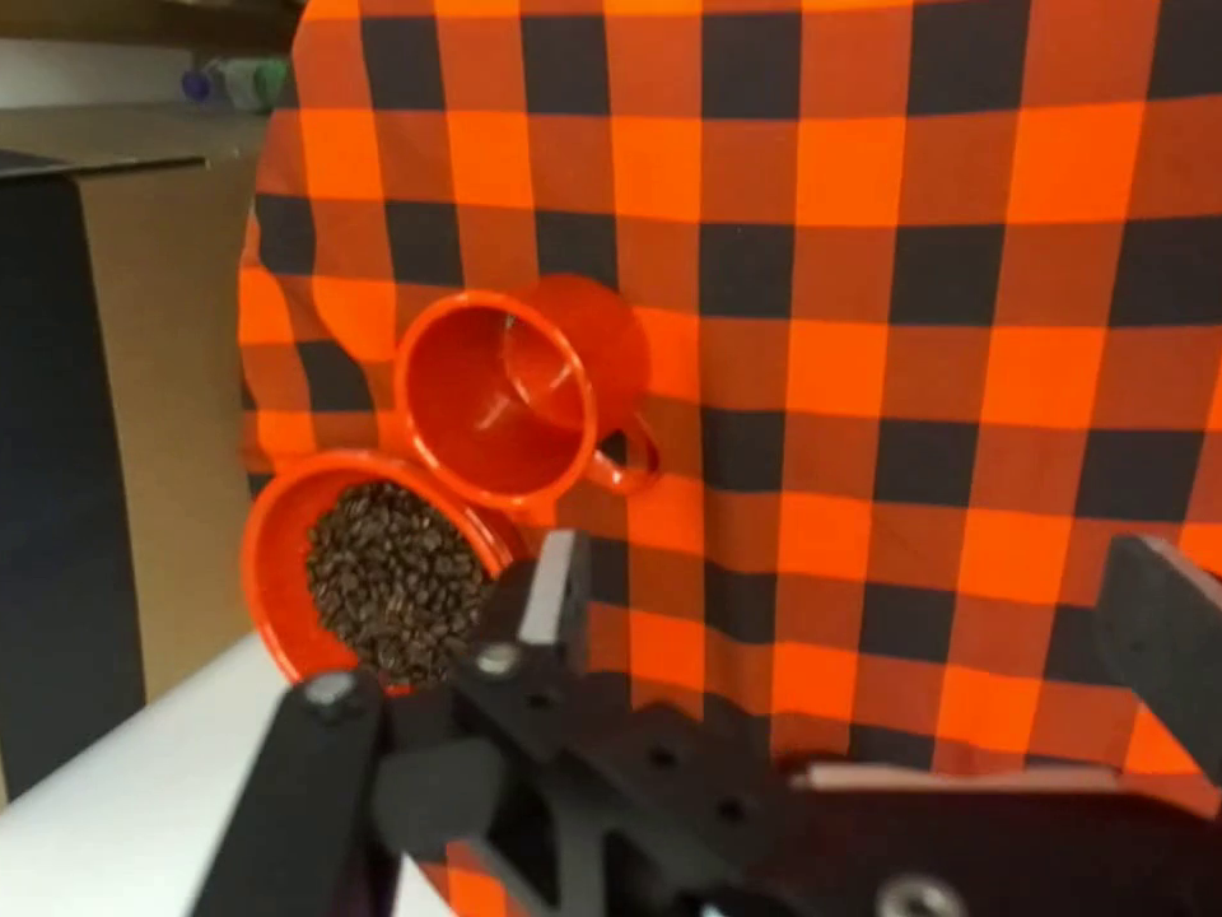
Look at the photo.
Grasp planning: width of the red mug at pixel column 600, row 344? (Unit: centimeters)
roughly 10.6 centimeters

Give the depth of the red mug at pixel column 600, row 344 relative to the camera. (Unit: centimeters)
roughly 37.7 centimeters

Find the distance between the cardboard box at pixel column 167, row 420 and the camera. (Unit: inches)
roughly 24.0 inches

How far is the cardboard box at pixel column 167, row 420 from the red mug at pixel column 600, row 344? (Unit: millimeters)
roughly 380 millimeters

